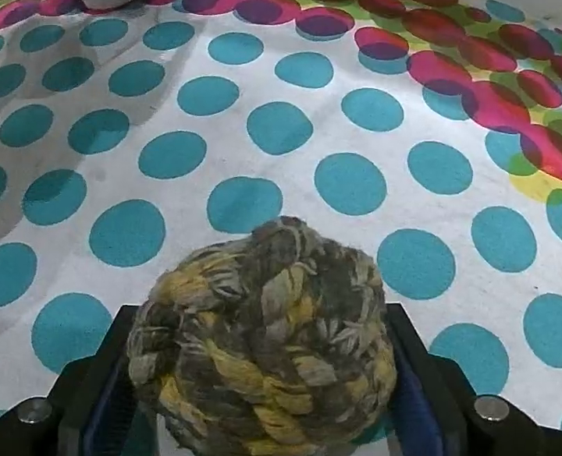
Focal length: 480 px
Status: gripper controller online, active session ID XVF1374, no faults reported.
Checking: how far is the cloth @ (338,102) from my camera right now in cm? 18 centimetres
Can you tell how far the point at (281,387) is from the camera in cm? 8 centimetres
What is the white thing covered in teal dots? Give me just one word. Cloth
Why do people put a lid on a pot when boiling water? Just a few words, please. To trap heat and boil faster
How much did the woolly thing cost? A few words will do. Can't tell from a photo
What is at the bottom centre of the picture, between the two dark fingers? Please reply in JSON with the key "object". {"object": "a chunky, braided-looking ball of grey and yellow yarn"}
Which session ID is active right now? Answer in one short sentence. The active session ID is XVF1374.
dist the point at (5,182) to the point at (255,317) in cm? 13 centimetres
Note to self: check how much farther the point at (453,137) is from the camera than the point at (255,317). (Unit: cm) 9 centimetres
